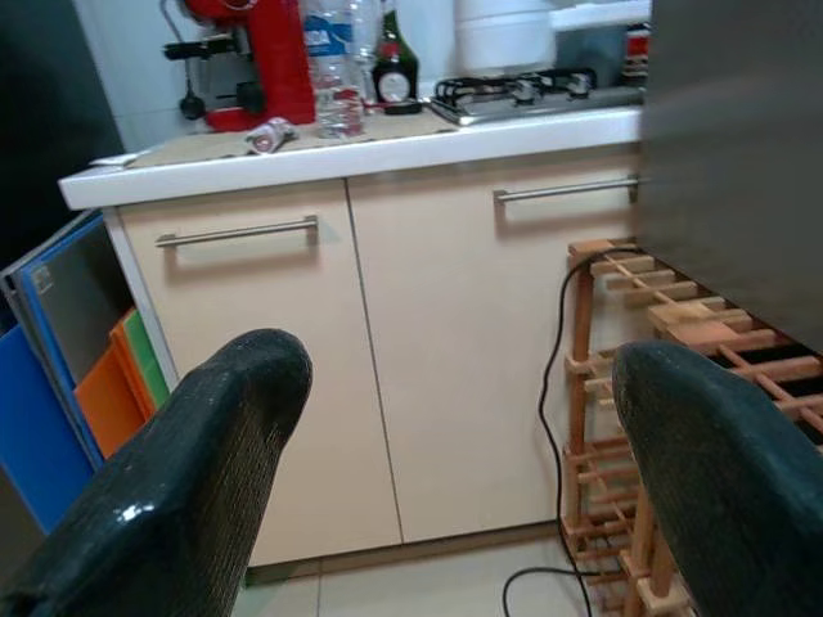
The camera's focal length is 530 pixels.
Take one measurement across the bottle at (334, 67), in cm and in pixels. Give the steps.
True size ≈ 5.6 cm
Opposite edges: (311, 70), (354, 65)
Apparent size = √((354 − 311)² + (70 − 65)²) = 43 px
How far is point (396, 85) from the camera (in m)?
0.99
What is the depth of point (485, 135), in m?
0.63
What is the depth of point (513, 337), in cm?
76.4
